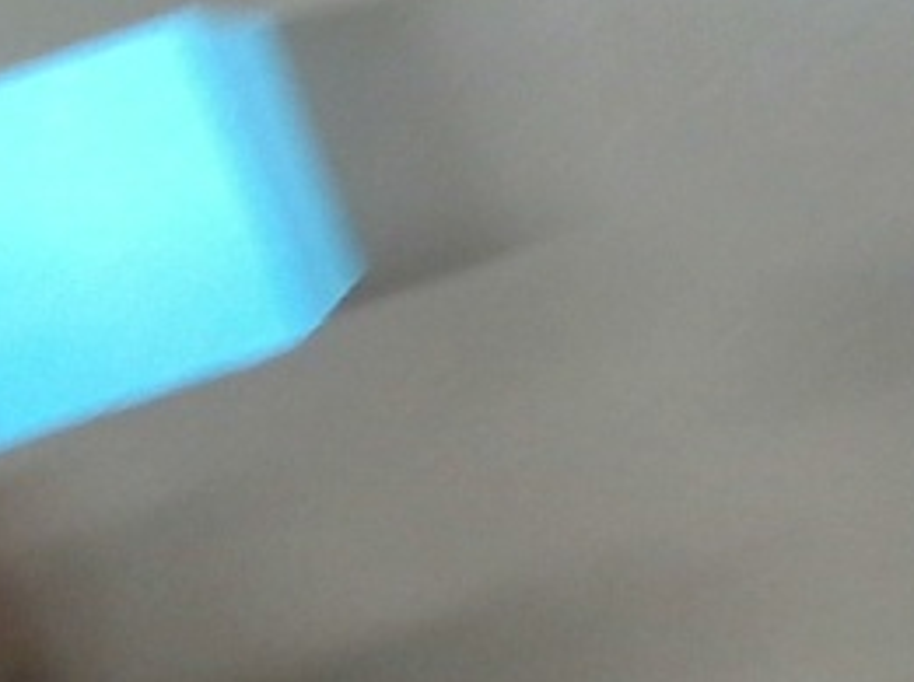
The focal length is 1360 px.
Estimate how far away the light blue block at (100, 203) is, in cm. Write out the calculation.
Real size: about 6.1 cm
Endpoints: (48, 56), (167, 392)
Apparent size = sqrt((167 - 48)^2 + (392 - 56)^2) = 356 px
Distance = focal length * real size / apparent size = 1360 * 6.1 / 356 = 23.3 cm
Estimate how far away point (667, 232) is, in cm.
29.6
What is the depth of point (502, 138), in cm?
29.1
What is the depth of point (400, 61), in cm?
28.7
